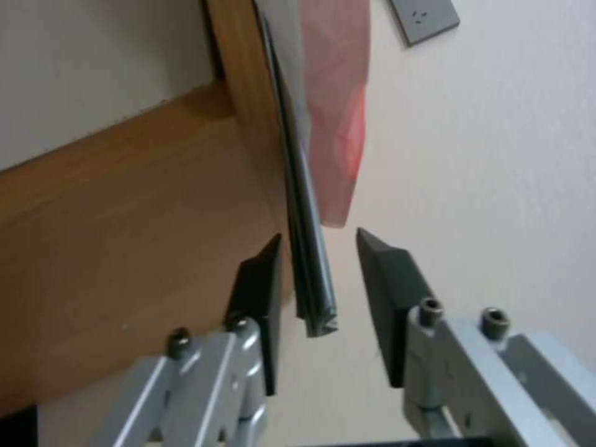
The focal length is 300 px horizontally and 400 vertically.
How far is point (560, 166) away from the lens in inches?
16.41

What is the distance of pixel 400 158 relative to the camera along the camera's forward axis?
0.44m

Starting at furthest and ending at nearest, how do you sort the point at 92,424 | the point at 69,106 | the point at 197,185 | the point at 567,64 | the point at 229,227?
the point at 567,64, the point at 92,424, the point at 229,227, the point at 197,185, the point at 69,106

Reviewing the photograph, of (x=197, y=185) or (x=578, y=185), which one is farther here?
(x=578, y=185)

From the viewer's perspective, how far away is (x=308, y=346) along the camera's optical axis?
15.28 inches

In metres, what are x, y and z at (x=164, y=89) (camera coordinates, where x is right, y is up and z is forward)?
(-0.045, 0.034, 0.101)

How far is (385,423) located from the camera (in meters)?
0.36

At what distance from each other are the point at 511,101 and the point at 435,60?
119mm

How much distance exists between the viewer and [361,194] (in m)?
0.43

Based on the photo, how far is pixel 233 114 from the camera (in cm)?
10.4

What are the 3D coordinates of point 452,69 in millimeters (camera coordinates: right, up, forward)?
(236, 180, 462)

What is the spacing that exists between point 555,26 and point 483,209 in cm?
26.5

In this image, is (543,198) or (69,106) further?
(543,198)

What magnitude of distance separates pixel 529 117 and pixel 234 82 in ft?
1.64

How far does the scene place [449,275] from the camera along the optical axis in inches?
15.56

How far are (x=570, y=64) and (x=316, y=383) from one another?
0.51m

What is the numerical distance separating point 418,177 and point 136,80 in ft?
1.30

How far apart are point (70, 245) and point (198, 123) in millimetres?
80

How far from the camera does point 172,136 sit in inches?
4.11

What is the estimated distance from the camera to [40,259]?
13.5cm

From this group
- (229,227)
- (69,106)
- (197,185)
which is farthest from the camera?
(229,227)

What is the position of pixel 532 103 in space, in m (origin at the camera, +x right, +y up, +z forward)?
(0.344, 0.134, 0.441)
